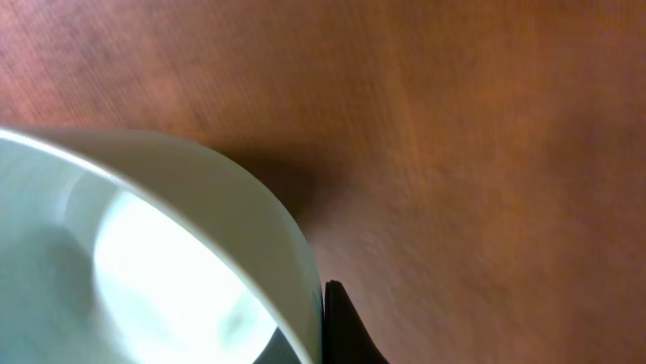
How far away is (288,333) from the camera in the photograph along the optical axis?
0.06 meters

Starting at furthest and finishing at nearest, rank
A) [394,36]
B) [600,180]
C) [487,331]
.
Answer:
[487,331]
[600,180]
[394,36]

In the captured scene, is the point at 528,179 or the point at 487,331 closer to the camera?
the point at 528,179

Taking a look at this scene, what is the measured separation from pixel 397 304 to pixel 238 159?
0.315ft

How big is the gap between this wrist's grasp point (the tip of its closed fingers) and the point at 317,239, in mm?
43

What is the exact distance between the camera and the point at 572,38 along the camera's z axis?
4.40 inches

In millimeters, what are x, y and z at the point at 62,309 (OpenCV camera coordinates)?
(-90, 43, 111)

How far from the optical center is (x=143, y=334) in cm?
12.1

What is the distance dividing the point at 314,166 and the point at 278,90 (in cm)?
3.1

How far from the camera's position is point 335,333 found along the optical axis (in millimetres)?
64

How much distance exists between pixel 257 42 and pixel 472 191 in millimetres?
99

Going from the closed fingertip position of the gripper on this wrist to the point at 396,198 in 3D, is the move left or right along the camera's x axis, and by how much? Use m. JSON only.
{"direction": "right", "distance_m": 0.030}

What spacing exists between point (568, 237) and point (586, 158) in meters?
0.04

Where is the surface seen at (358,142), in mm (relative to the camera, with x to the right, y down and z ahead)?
(13, -15, 123)

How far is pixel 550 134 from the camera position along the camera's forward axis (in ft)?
0.41

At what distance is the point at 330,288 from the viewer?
0.282 ft

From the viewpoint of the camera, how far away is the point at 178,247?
11.4 cm

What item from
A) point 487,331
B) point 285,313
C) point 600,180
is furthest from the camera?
point 487,331

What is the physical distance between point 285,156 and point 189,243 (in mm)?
46

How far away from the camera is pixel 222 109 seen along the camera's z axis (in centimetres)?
11.8

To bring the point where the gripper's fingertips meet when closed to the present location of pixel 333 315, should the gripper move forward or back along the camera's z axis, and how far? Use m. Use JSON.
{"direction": "back", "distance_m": 0.024}

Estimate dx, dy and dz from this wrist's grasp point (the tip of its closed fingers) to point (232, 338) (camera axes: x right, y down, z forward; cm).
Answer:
(-3.3, 2.4, 2.7)

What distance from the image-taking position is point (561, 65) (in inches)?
4.52

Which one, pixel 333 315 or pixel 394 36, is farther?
pixel 394 36

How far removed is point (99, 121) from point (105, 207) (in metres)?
0.03

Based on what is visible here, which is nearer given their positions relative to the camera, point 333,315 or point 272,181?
point 333,315

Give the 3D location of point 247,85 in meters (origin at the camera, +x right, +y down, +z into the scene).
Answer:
(-0.027, -0.034, 0.115)
